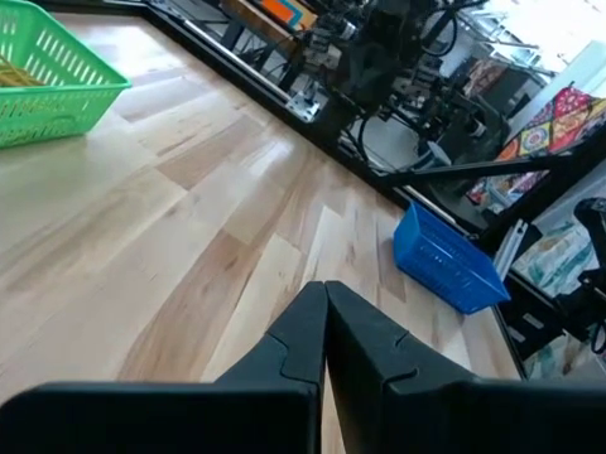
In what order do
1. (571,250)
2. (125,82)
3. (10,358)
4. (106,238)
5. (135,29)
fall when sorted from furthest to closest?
(571,250) → (135,29) → (125,82) → (106,238) → (10,358)

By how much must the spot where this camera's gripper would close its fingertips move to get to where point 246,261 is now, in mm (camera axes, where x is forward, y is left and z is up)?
(244, 56, -10)

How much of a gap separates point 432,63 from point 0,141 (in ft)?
1.537

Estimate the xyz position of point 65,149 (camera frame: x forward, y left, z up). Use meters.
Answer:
(0.317, 0.189, 0.062)

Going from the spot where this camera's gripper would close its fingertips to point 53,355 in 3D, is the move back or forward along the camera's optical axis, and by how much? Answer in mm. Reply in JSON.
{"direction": "forward", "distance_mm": 89}

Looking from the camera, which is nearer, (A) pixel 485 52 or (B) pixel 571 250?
(B) pixel 571 250

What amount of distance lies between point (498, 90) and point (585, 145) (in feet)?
14.155

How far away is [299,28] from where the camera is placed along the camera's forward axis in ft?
6.272

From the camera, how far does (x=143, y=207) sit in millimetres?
323

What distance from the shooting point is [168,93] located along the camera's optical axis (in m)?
0.516

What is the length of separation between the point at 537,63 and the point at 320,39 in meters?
4.685

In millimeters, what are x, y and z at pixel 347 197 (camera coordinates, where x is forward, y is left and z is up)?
(629, -68, 45)

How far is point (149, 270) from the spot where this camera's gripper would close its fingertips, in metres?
0.203

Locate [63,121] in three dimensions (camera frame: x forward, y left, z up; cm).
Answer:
(30.6, 18.3, 8.1)

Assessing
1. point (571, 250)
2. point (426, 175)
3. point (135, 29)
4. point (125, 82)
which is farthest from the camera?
point (571, 250)

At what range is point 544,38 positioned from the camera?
4.213 metres

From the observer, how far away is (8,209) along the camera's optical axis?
9.60 inches

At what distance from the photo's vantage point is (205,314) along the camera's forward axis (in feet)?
0.918

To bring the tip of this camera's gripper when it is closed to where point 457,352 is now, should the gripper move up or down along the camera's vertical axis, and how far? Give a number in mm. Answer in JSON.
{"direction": "down", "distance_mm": 122}

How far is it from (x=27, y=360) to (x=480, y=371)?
0.443m

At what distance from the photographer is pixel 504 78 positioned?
4.384 metres

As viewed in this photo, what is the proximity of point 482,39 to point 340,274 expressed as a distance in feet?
15.998

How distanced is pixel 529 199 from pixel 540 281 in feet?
8.705

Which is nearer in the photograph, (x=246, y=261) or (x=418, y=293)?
(x=246, y=261)

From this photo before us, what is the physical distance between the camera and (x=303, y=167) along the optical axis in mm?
614

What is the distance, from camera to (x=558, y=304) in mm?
830

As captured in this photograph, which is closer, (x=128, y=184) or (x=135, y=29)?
(x=128, y=184)
